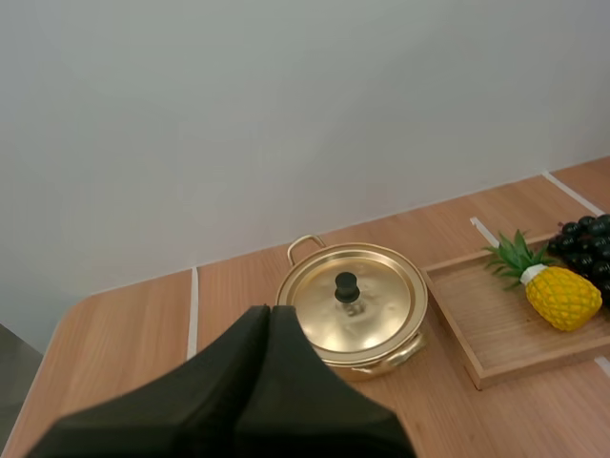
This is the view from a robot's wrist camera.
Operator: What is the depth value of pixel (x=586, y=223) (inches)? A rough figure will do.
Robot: approximately 18 in
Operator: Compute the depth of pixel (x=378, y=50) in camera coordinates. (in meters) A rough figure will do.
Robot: approximately 0.45 m
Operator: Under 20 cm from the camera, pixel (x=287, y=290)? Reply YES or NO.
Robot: NO
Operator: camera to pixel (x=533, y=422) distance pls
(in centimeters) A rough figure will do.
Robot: approximately 35 cm
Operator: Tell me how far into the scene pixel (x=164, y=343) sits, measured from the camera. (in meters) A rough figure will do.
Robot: approximately 0.50 m
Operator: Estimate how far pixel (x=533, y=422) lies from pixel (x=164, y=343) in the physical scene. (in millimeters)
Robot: approximately 438 mm
